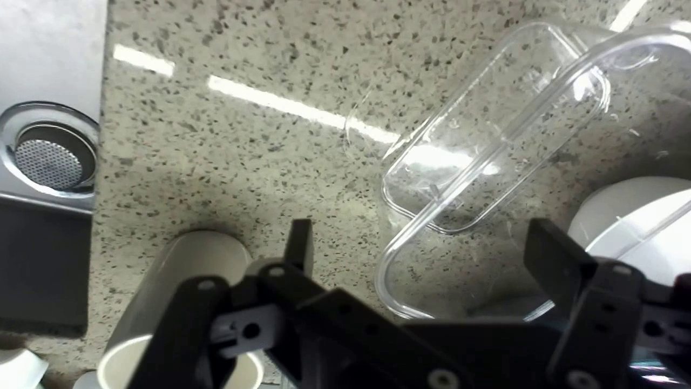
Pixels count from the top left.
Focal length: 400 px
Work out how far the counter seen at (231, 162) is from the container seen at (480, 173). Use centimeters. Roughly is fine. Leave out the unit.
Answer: 17
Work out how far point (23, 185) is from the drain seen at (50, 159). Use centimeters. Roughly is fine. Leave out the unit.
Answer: 6
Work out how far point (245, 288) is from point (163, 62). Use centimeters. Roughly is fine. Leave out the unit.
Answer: 16
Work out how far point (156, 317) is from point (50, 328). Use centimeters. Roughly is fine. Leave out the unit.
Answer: 21
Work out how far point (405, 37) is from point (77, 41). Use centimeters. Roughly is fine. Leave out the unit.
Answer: 29
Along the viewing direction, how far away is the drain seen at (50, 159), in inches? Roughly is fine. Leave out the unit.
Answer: 15
